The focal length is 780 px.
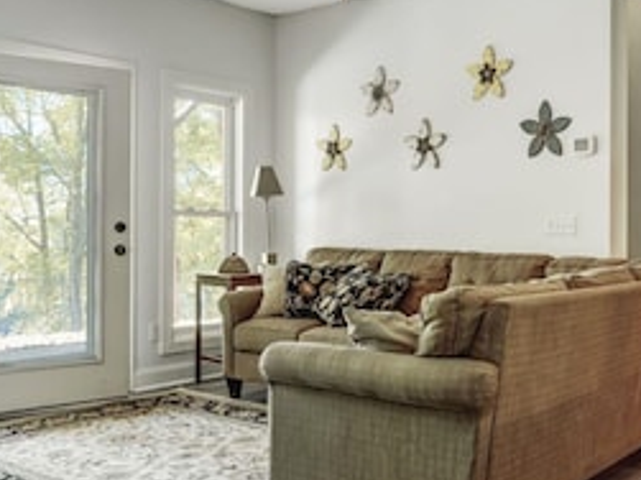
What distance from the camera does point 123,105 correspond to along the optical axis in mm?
5530

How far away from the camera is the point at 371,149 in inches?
224

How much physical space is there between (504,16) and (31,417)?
11.9 ft

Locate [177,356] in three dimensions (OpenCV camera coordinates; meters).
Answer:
(-0.94, 0.82, 5.86)

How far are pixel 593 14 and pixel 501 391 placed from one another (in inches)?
114

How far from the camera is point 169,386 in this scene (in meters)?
5.69

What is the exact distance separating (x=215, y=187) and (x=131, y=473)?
2923mm

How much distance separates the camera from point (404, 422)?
2378mm

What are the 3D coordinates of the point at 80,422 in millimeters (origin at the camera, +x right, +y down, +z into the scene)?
(-1257, 1013, 4725)

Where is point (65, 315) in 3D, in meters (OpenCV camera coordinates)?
(-1.50, 0.47, 5.34)

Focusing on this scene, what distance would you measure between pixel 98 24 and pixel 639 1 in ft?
11.7

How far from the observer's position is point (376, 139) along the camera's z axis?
5665 millimetres

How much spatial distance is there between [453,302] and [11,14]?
3.87 m

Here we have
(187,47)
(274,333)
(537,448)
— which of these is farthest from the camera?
(187,47)

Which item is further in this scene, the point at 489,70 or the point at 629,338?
the point at 489,70

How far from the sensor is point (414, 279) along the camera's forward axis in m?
4.88

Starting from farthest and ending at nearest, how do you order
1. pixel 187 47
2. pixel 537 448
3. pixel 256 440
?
pixel 187 47, pixel 256 440, pixel 537 448

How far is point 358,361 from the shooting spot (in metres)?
2.46

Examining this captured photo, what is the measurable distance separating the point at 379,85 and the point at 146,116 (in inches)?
61.4

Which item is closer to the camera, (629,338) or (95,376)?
(629,338)

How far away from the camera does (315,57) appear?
6126mm

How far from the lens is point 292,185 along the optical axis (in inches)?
247

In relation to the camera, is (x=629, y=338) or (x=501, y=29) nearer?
(x=629, y=338)
